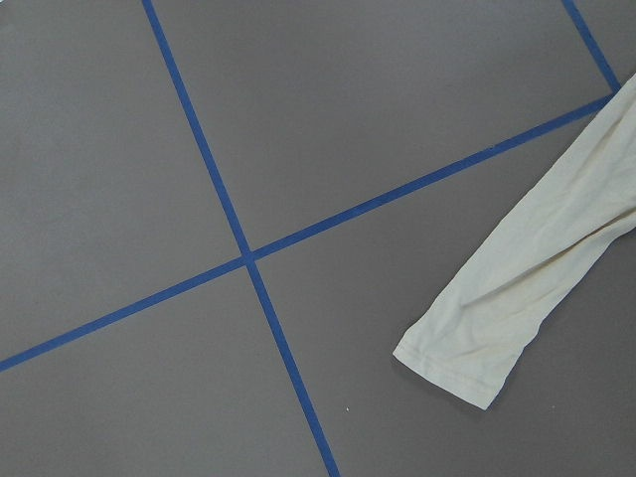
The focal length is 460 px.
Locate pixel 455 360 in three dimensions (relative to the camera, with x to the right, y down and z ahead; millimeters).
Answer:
(127, 110, 428)

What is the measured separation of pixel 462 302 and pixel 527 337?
0.066 meters

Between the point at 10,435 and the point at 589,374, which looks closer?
the point at 589,374

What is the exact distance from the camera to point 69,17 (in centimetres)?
52.3

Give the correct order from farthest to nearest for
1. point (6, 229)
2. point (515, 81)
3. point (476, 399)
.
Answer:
point (6, 229) → point (515, 81) → point (476, 399)

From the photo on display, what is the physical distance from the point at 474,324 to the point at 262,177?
25.2cm

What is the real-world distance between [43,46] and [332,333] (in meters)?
0.457

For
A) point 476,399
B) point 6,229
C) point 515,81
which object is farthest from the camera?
point 6,229

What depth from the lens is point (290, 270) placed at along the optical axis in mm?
461

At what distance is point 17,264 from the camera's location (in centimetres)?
49.2

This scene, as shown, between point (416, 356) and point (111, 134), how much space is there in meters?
0.392

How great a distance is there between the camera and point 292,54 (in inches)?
19.25

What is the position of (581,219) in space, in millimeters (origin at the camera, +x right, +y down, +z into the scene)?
(244, -20, 428)

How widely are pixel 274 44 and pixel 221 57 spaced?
60 millimetres

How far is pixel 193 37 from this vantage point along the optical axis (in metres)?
0.504

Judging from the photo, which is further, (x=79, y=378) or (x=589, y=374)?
(x=79, y=378)

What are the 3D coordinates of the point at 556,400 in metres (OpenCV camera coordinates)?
(0.217, 0.146, 0.421)

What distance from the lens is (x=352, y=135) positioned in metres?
0.471

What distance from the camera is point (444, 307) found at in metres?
0.430

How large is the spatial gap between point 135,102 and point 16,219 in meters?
0.180

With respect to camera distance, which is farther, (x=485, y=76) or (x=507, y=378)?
(x=485, y=76)

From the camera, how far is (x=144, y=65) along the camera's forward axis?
19.91 inches

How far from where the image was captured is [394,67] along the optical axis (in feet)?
1.559
